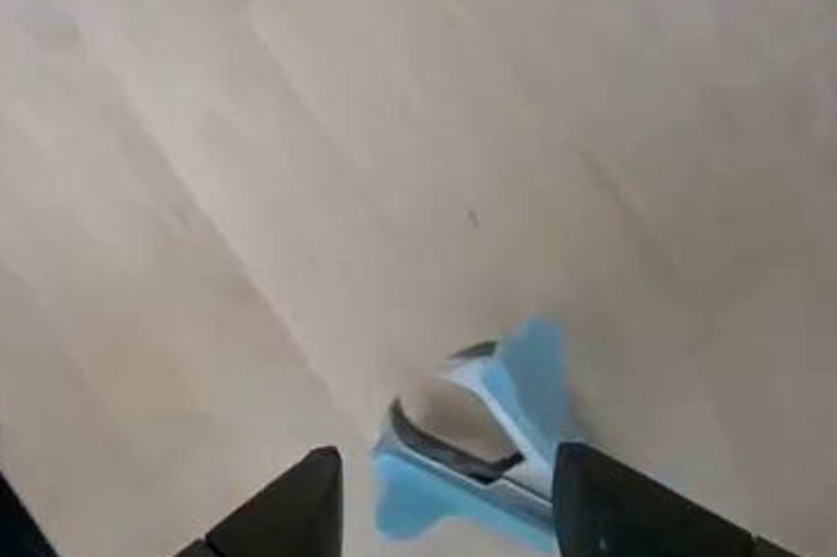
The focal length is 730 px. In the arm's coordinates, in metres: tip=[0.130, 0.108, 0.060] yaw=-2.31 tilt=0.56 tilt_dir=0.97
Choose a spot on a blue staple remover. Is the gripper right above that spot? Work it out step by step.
Blue staple remover: pixel (538, 386)
Spot straight below the gripper: (582, 328)
Offset right in the picture ≈ -0.004 m
Offset up in the picture ≈ -0.010 m
Picture right, in the arm's axes = (cos(yaw), sin(yaw)) = (cos(-2.31), sin(-2.31)) = (-0.674, -0.739)
Picture up, in the arm's axes = (-sin(yaw), cos(yaw)) = (0.739, -0.674)
Move = offset right * picture right + offset up * picture up = -0.004 * (-0.674, -0.739) + (-0.010) * (0.739, -0.674) = (-0.005, 0.010) m
New position = tip + move = (0.130, 0.108) + (-0.005, 0.010) = (0.125, 0.118) m
Length of the move = sqrt((-0.005)^2 + 0.010^2) = 0.011 m
Lined up (within 0.02 m)? 0.011 < 0.02, so yes
